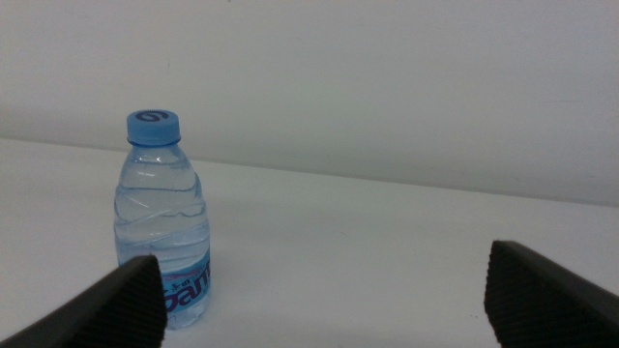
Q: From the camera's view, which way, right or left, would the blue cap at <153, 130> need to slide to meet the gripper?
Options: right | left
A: right
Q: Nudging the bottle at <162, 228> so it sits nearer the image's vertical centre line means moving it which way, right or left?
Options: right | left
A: right
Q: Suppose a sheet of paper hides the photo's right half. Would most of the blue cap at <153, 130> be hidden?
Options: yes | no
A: no
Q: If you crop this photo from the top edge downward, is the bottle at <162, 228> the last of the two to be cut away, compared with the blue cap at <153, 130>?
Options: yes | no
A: yes
